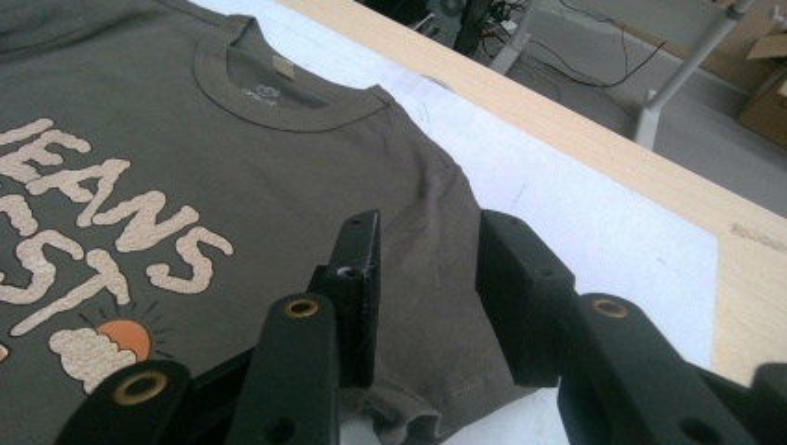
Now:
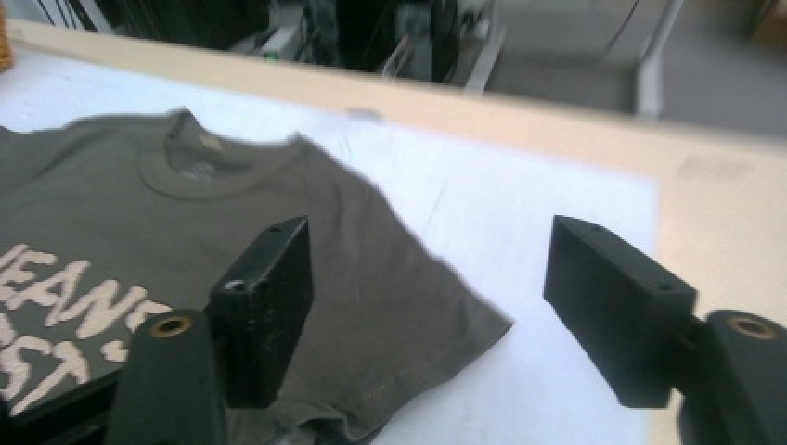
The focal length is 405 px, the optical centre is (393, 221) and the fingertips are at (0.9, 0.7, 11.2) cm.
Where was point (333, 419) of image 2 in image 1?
[431, 417]
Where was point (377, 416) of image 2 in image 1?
[465, 416]
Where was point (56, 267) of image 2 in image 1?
[92, 159]
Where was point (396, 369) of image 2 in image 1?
[483, 370]
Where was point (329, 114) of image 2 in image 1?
[408, 72]
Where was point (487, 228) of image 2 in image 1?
[564, 240]
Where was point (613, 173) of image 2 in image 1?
[681, 218]
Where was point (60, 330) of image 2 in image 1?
[95, 235]
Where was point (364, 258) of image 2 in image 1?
[445, 241]
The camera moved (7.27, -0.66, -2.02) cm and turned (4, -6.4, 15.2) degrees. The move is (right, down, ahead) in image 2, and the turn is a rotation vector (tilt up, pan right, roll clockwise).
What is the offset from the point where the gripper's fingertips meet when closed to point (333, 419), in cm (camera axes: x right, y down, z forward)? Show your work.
Same point in image 1: (431, 417)
Lens distortion: small
Corrected for the turn = (431, 417) rotated by (-4, 6.4, -15.2) degrees = (537, 434)
Shift in x = 537 - 333 = 204 px
Pixels from centre = 537 - 393 = 144 px
Depth = (focal length × move right - pixels from centre × move ahead) / shift = (405 × 7.27 - 144 × (-2.02)) / 204 = (2944.35 - (-290.88)) / 204 = 3235.23 / 204 = 15.9 cm
Right of the camera = (x - centre x) × depth / focal length = (333 - 393) × 15.9 / 405 = -2.4 cm
Down from the camera = (y - centre y) × depth / focal length = (419 - 221) × 15.9 / 405 = 7.8 cm
Offset = (right, down, depth) - fingertips = (-2.4, 7.8, 15.9) - (0.9, 0.7, 11.2) = (-3.3, 7.1, 4.7) cm
Would closing now pinch that exact spot? no
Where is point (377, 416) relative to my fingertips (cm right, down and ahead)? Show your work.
Same point in image 1: (465, 416)
Lens distortion: small
Corrected for the turn = (465, 416) rotated by (-4, 6.4, -15.2) degrees = (573, 425)
Shift in x = 573 - 377 = 196 px
Pixels from centre = 573 - 393 = 180 px
Depth = (focal length × move right - pixels from centre × move ahead) / shift = (405 × 7.27 - 180 × (-2.02)) / 196 = (2944.35 - (-363.6)) / 196 = 3307.95 / 196 = 16.9 cm
Right of the camera = (x - centre x) × depth / focal length = (377 - 393) × 16.9 / 405 = -0.7 cm
Down from the camera = (y - centre y) × depth / focal length = (416 - 221) × 16.9 / 405 = 8.1 cm
Offset = (right, down, depth) - fingertips = (-0.7, 8.1, 16.9) - (0.9, 0.7, 11.2) = (-1.6, 7.4, 5.7) cm
Would closing now pinch that exact spot? no
